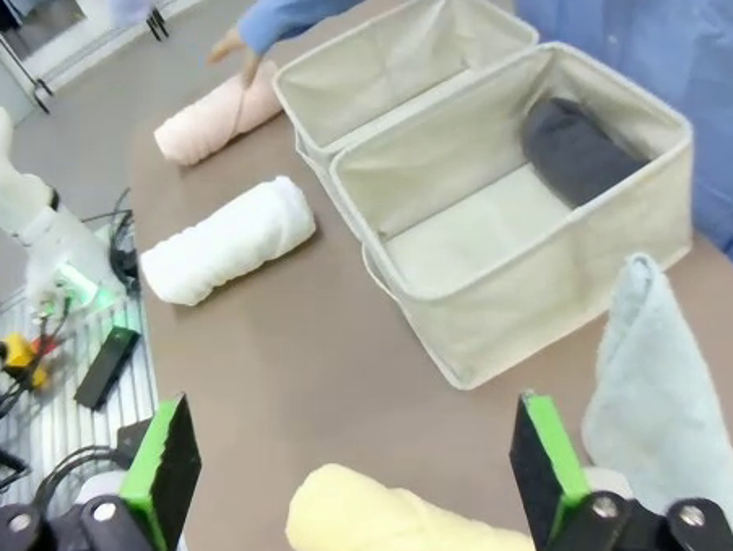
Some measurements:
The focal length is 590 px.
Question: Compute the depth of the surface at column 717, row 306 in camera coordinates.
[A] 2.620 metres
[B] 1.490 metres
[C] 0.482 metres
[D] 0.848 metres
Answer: [C]

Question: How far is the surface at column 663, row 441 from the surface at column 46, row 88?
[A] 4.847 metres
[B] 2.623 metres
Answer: [A]

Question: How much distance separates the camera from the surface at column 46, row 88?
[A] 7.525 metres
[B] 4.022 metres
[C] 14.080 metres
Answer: [B]

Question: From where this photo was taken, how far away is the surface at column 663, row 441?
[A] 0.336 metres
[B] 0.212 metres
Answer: [A]

